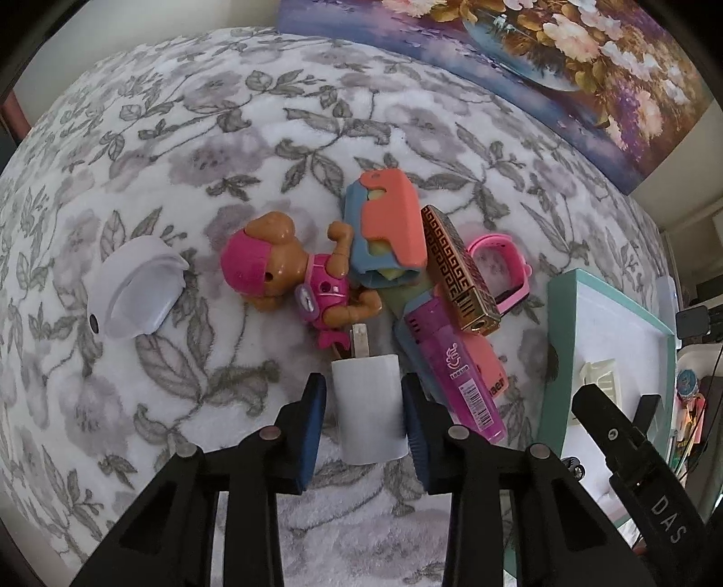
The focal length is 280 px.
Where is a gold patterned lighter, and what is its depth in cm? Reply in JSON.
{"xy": [457, 271], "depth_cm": 13.0}
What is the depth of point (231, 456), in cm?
6.7
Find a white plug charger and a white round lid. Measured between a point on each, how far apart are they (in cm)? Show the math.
White plug charger: at (368, 407), depth: about 10.0 cm
White round lid: at (131, 294), depth: about 12.1 cm
Offset in the image plane: about 14.4 cm
Depth offset = 12.1 - 10.0 = 2.1 cm
Distance = sqrt(offset in the image plane^2 + depth offset^2) = sqrt(14.4^2 + 2.1^2) = 14.6 cm
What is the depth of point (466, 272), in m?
0.13
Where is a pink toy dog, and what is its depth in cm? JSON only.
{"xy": [280, 280], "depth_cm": 11.8}
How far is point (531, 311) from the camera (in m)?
0.17
